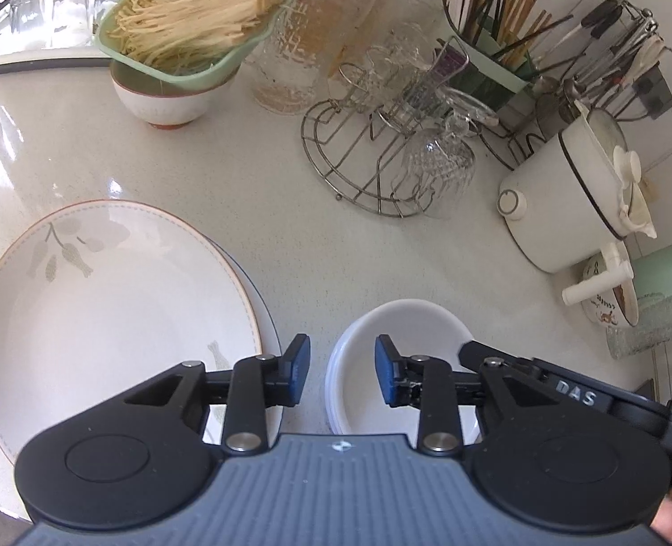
Input: Okay, the spot at pixel (330, 300) versus the spot at pixel (482, 309): which one's closer to the camera?
Output: spot at pixel (330, 300)
Input: I need to know which of the spot at pixel (62, 306) and the spot at pixel (327, 157) is farther from the camera.
Output: spot at pixel (327, 157)
Input: Let me check the distance from the spot at pixel (62, 306) to the spot at pixel (525, 275). Give it in centimeters. Number only.
Output: 48.6
Input: what is distance of the spot at pixel (223, 334) to the camera
Give it in centimeters. Number only.
Output: 18.5
